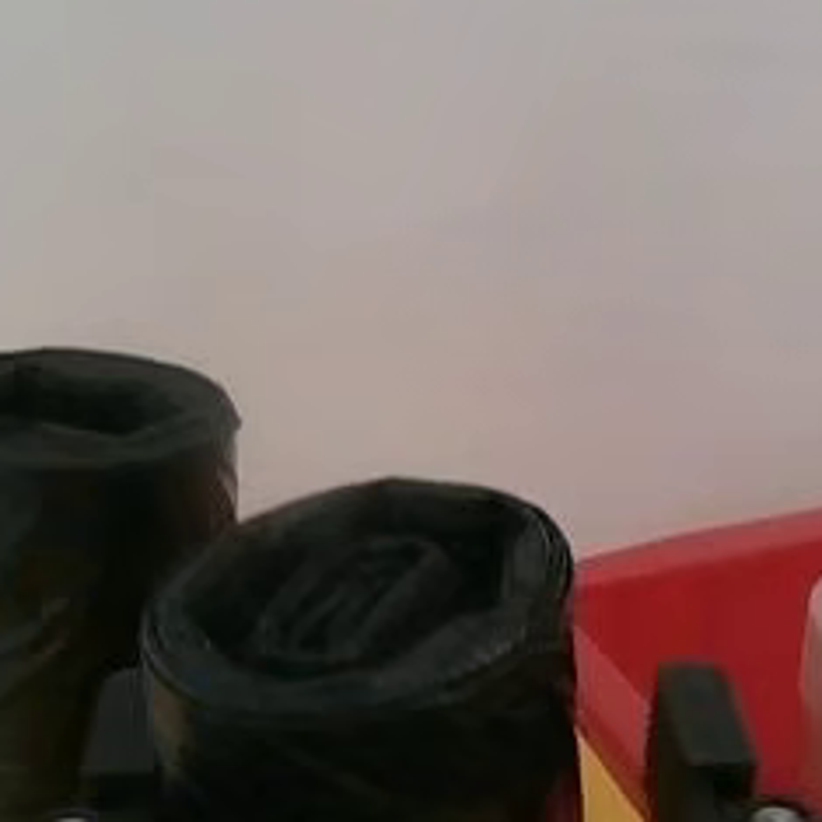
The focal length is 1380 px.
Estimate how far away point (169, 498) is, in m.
0.192
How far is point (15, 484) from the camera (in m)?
0.186
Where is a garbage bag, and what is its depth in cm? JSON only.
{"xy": [358, 659], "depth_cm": 15.1}
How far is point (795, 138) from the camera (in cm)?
38.8
